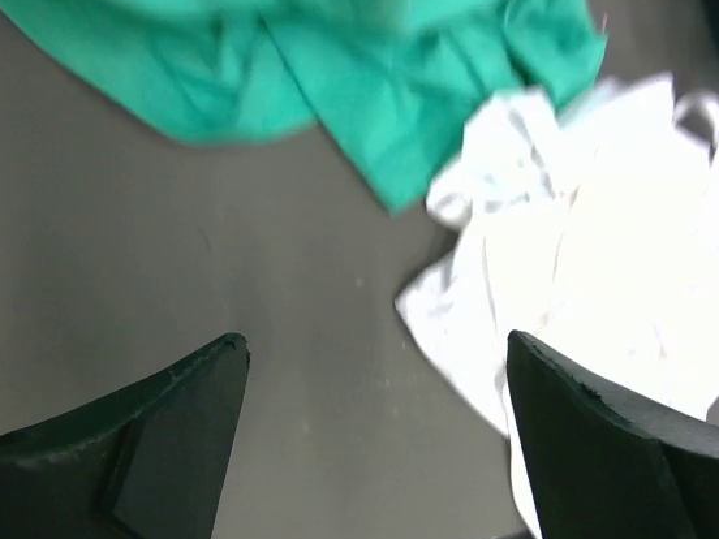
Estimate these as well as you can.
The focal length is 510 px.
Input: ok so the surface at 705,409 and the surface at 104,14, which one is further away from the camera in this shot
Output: I think the surface at 705,409.
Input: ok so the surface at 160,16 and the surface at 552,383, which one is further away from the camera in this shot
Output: I think the surface at 160,16.
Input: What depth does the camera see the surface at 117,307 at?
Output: The surface at 117,307 sits about 0.211 meters away.
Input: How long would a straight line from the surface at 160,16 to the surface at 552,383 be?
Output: ~0.176 meters
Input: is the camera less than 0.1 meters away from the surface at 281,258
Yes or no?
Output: no
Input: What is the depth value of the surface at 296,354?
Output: Roughly 0.236 meters from the viewpoint.
